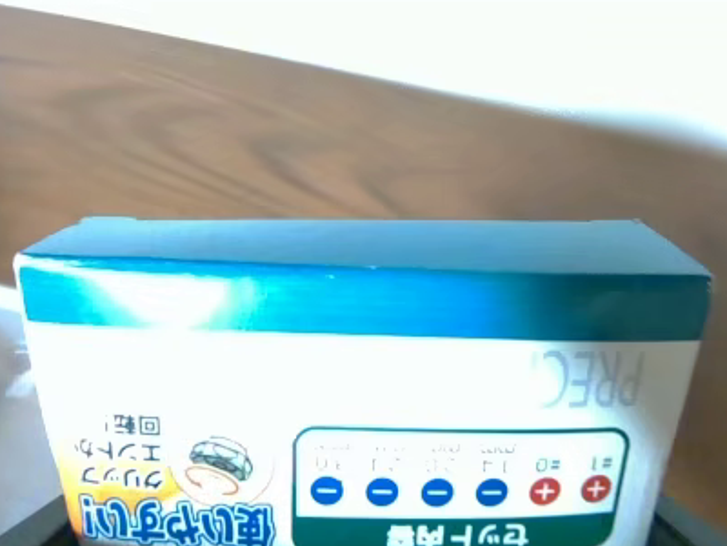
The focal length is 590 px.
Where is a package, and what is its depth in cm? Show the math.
Position in the image: (360, 401)
Endpoints: (45, 421), (674, 424)
Size in pixels = √((674 - 45)² + (424 - 421)²) = 629 px
True size ≈ 6.9 cm
Depth = focal length · true size / size in pixels = 590 · 6.9 / 629 = 6.5 cm
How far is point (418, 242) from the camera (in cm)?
6.7
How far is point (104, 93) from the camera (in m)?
0.532
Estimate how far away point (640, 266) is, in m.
0.060
